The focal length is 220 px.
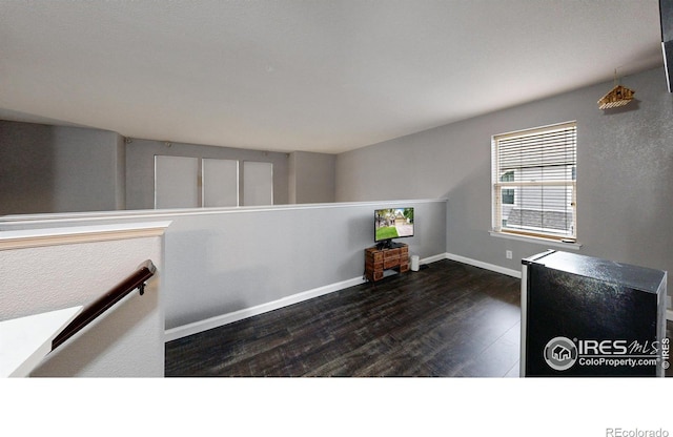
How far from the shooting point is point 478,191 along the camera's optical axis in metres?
3.69

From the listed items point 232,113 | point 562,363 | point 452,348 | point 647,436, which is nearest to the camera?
point 647,436

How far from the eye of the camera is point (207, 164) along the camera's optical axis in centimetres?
581

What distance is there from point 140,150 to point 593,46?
24.1 ft

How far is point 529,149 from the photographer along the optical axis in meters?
3.18

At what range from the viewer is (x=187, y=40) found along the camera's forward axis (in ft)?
5.96

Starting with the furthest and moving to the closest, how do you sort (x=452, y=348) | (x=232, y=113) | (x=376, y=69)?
(x=232, y=113) > (x=376, y=69) > (x=452, y=348)

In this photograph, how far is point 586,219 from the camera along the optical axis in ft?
8.86

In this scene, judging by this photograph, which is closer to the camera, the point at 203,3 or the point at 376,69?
the point at 203,3

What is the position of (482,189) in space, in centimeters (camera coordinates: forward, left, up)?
(364, -236, 47)

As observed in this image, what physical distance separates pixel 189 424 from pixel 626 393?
0.69m

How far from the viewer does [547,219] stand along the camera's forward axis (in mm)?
3092

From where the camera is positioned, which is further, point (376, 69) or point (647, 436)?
point (376, 69)

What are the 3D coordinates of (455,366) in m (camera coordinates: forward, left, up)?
(1.63, -0.87, -1.07)

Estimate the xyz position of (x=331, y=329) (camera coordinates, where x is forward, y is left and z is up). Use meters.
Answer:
(2.06, 0.04, -1.02)

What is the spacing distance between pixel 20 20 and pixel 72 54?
0.41 metres

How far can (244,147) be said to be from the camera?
6047 millimetres

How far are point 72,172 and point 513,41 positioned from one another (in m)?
6.83

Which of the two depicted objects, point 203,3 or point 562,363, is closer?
point 562,363

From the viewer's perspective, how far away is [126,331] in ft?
3.58

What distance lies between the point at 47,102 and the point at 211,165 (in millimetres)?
2932

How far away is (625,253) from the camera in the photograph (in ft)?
8.08

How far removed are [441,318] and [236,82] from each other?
3332 mm
